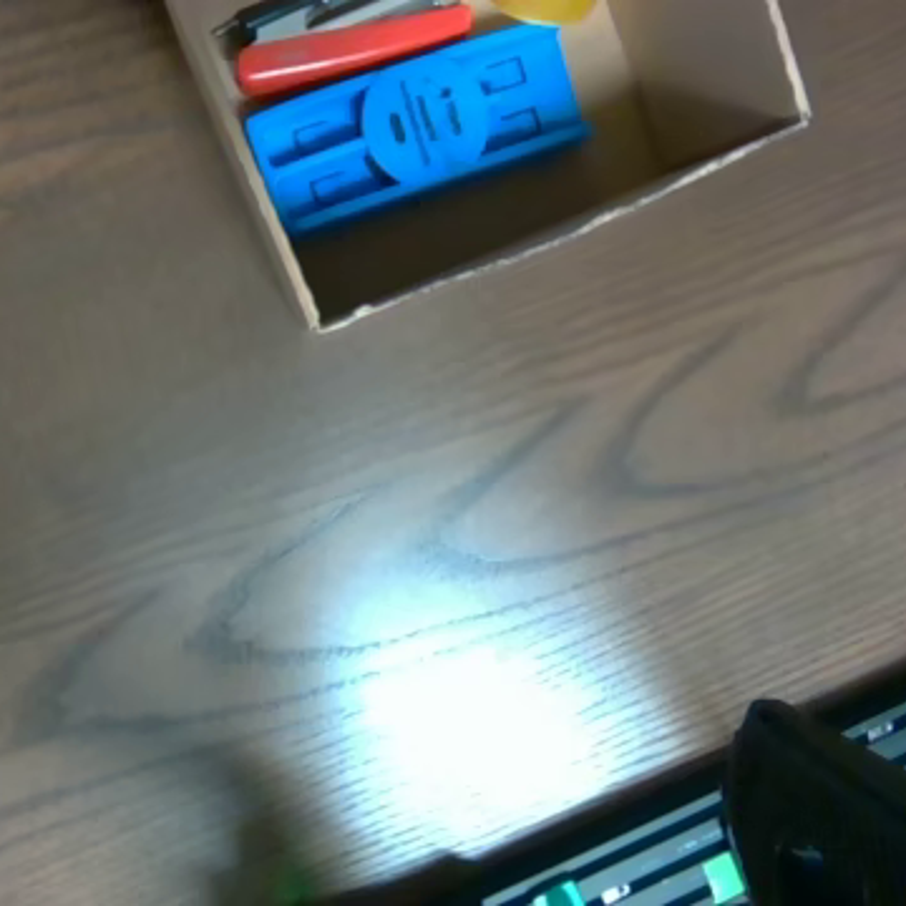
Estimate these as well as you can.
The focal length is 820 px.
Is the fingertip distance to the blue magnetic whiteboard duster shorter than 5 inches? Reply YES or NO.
NO
